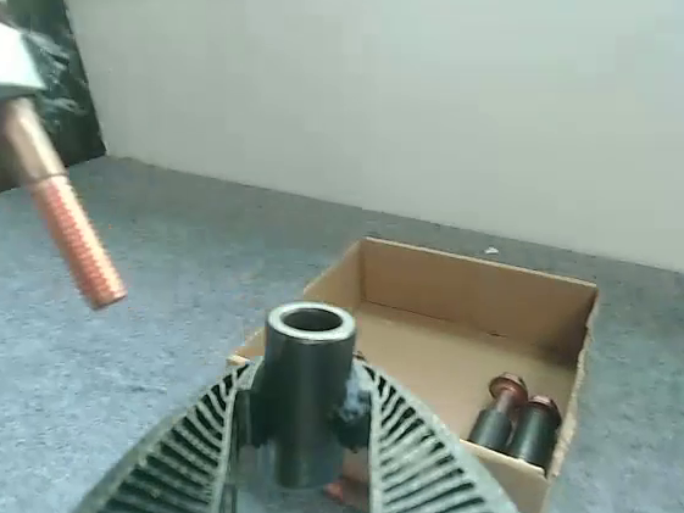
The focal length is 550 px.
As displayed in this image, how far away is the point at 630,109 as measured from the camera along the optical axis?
1.303 ft

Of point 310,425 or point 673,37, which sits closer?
point 310,425

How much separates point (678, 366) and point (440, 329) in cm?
14.2

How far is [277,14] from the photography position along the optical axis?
1.725 ft

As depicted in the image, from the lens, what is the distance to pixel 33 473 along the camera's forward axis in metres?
0.282

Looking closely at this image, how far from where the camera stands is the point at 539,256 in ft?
1.502

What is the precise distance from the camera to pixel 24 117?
4.53 inches

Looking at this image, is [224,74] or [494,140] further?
[224,74]

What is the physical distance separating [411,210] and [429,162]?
54 mm

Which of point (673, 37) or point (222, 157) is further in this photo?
point (222, 157)

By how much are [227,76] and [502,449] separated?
0.480 m

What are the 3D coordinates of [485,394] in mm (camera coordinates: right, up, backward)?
(83, -79, -316)

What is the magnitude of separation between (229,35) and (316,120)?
12.7cm

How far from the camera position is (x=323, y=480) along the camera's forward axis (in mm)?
114

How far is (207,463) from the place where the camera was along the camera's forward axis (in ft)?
0.294

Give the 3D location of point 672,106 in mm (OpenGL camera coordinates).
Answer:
(227, 103, -383)

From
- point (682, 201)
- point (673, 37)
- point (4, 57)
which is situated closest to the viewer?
point (4, 57)

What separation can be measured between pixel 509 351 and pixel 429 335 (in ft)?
0.167

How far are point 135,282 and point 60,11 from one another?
0.428 m

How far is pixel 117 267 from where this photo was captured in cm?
48.0

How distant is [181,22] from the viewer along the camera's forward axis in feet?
1.960

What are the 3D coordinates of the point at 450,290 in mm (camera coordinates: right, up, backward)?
(72, -23, -365)

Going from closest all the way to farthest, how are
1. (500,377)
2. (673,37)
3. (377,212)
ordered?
1. (500,377)
2. (673,37)
3. (377,212)
